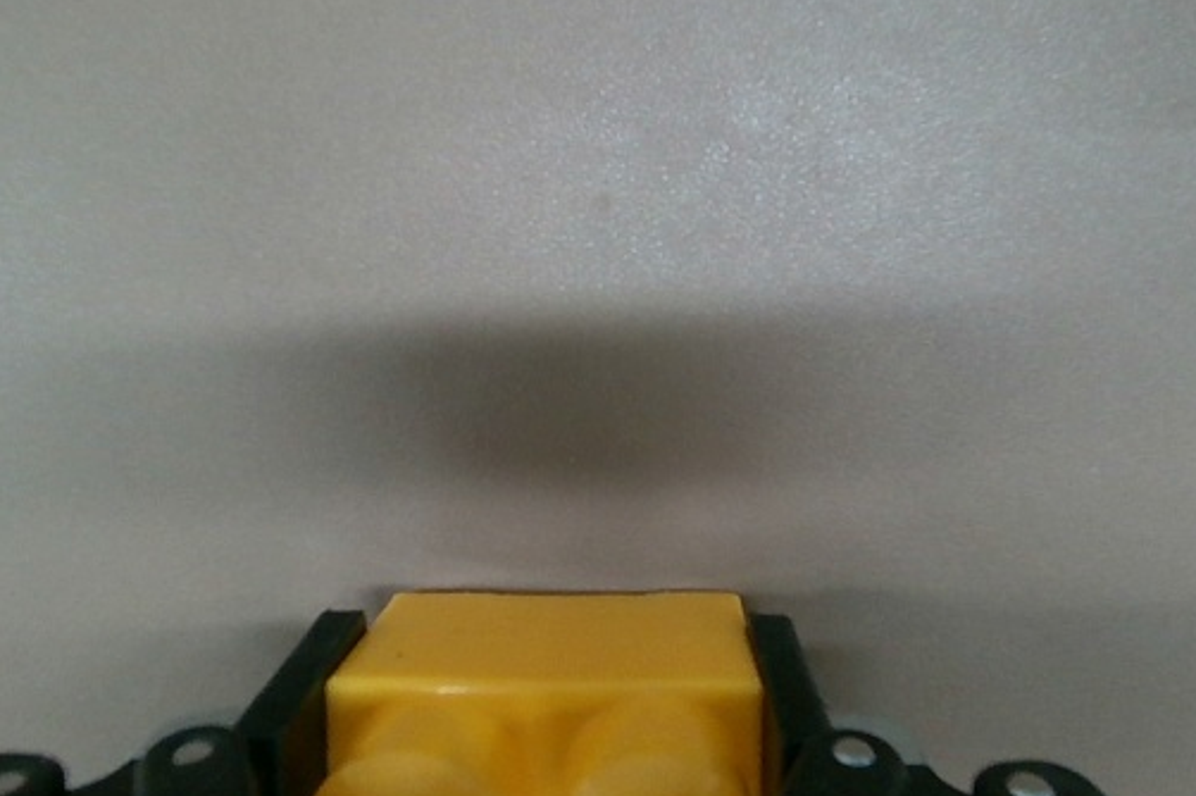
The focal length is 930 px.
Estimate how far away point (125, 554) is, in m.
0.168
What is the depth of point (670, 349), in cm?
16.1
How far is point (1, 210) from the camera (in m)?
0.167
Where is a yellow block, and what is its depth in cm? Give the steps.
Pixel: (518, 730)
Endpoints: (329, 730), (758, 730)
Apparent size = 758 - 329 = 429 px
True size ≈ 6.0 cm
Distance = focal length · true size / apparent size = 930 · 6.0 / 429 = 13.0 cm
